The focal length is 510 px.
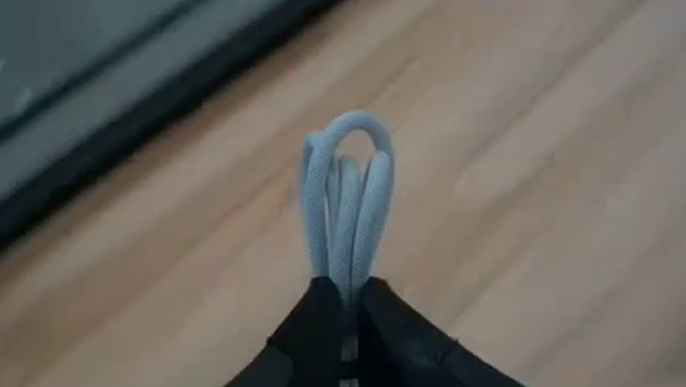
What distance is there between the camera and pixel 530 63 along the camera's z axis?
0.954ft

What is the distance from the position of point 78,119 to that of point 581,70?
272 millimetres

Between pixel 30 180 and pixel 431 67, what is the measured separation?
0.221 m

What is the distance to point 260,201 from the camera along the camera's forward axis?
0.255 m

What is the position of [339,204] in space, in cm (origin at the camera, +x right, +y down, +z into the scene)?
(-0.1, 0.2, 11.1)

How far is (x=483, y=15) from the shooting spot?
309 millimetres

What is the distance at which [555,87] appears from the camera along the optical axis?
0.926 ft

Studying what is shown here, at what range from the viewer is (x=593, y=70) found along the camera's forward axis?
28.7 cm

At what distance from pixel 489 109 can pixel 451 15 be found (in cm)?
7.1

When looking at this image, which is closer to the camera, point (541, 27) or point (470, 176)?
point (470, 176)

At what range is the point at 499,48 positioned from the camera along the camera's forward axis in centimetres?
29.7

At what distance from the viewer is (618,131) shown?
0.268 metres

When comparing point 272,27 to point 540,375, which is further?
point 272,27

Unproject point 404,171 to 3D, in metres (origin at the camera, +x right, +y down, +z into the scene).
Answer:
(0.030, -0.011, 0.261)

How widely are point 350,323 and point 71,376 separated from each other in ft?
0.598

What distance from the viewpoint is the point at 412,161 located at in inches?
10.38

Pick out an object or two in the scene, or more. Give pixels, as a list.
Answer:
- white cable [347, 202]
